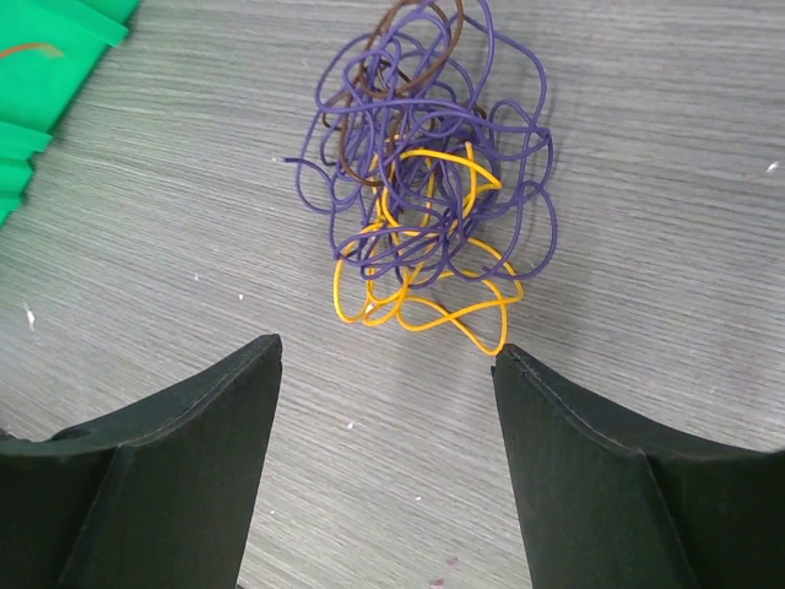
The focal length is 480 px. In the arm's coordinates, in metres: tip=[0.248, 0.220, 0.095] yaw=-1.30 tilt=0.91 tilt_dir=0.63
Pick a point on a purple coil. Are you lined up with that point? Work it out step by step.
Purple coil: pixel (401, 119)
Where the gripper would land, going straight down: (458, 327)
Gap right in the picture ≈ -0.011 m
Gap up in the picture ≈ 0.083 m
Picture right, in the arm's axes = (cos(yaw), sin(yaw)) = (cos(-1.30), sin(-1.30)) = (0.267, -0.964)
Picture up, in the arm's axes = (-sin(yaw), cos(yaw)) = (0.964, 0.267)
Move = gap right × picture right + gap up × picture up = -0.011 × (0.267, -0.964) + 0.083 × (0.964, 0.267) = (0.077, 0.033) m
New position = tip + move = (0.248, 0.220) + (0.077, 0.033) = (0.325, 0.253) m
Distance to move = √(0.077² + 0.033²) = 0.084 m
Lined up (within 0.02 m)? 0.084 ≥ 0.02, so no
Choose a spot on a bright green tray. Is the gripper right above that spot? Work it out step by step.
Bright green tray: pixel (39, 85)
Where the gripper would land, going straight down: (458, 327)
Gap right in the picture ≈ -0.248 m
Gap up in the picture ≈ 0.134 m
Picture right, in the arm's axes = (cos(yaw), sin(yaw)) = (cos(-1.30), sin(-1.30)) = (0.267, -0.964)
Picture up, in the arm's axes = (-sin(yaw), cos(yaw)) = (0.964, 0.267)
Move = gap right × picture right + gap up × picture up = -0.248 × (0.267, -0.964) + 0.134 × (0.964, 0.267) = (0.063, 0.275) m
New position = tip + move = (0.248, 0.220) + (0.063, 0.275) = (0.311, 0.495) m
Distance to move = √(0.063² + 0.275²) = 0.282 m
Lined up (within 0.02 m)? 0.282 ≥ 0.02, so no
